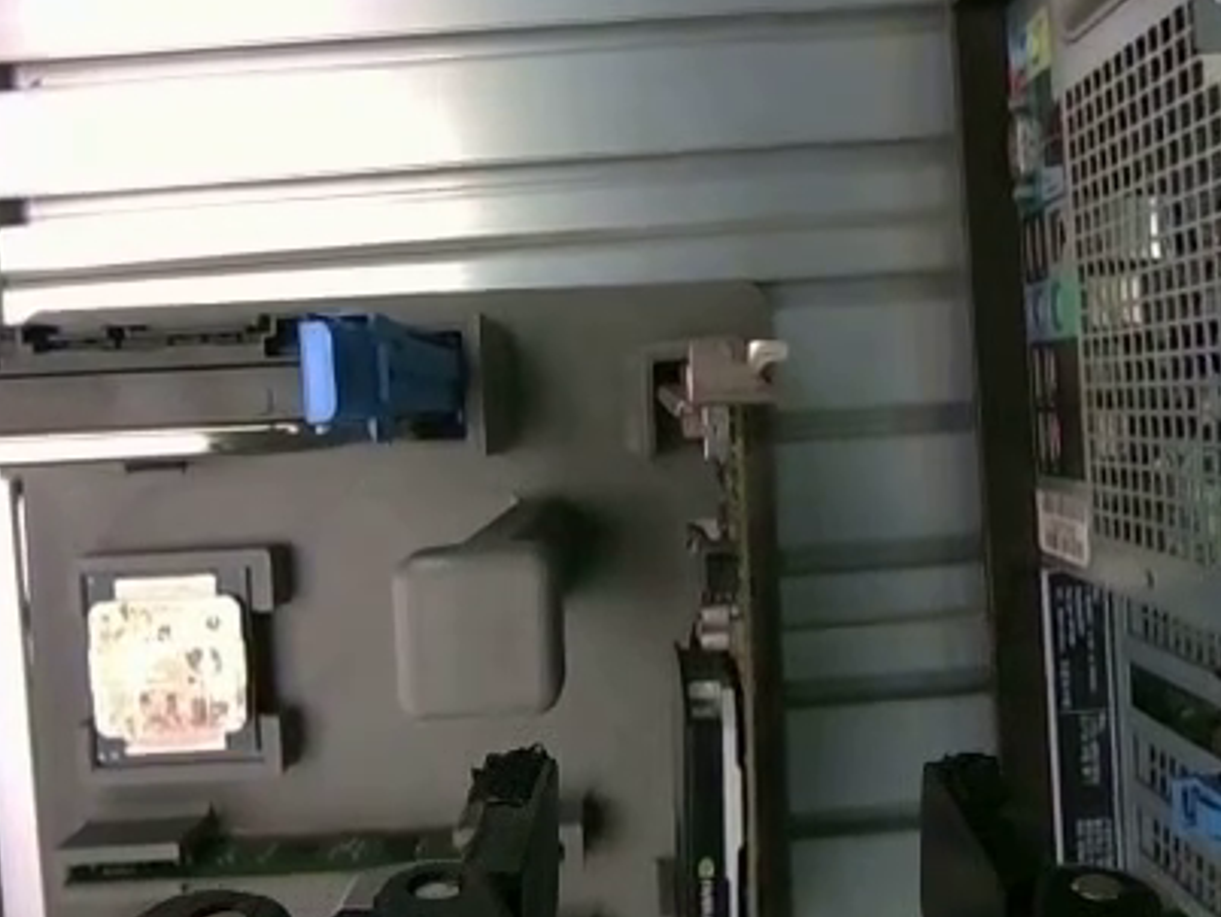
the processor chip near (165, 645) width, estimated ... 1.7 inches
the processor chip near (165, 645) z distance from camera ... 13.0 inches
